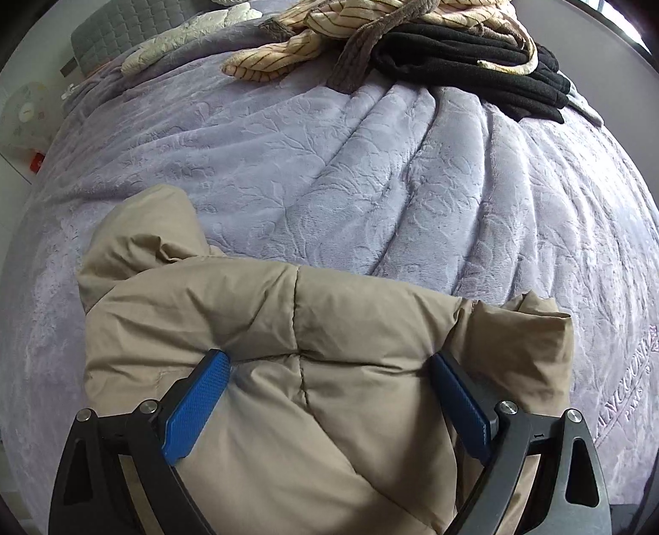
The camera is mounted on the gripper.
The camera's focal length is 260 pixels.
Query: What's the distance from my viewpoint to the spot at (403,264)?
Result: 19.4 centimeters.
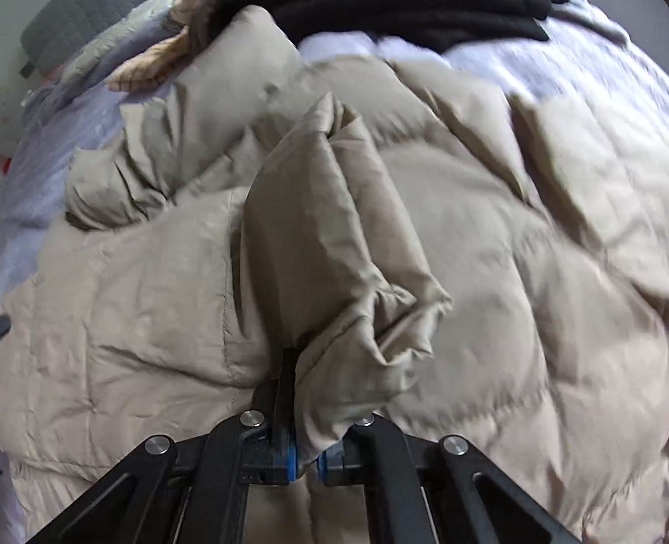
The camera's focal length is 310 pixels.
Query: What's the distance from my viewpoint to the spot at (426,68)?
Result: 15.1 centimeters.
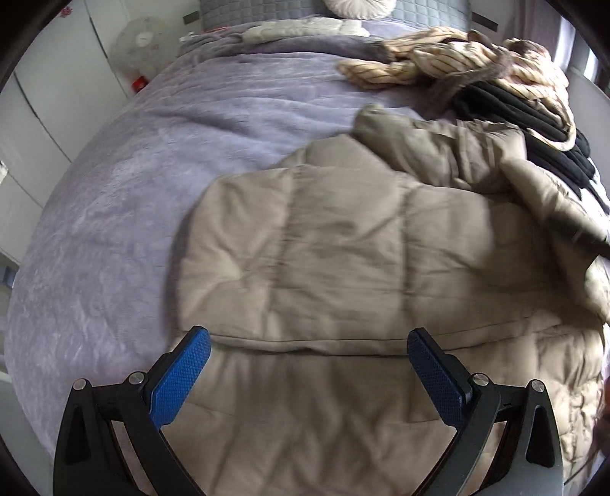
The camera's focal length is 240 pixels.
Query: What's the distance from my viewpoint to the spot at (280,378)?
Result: 15.3 centimeters.
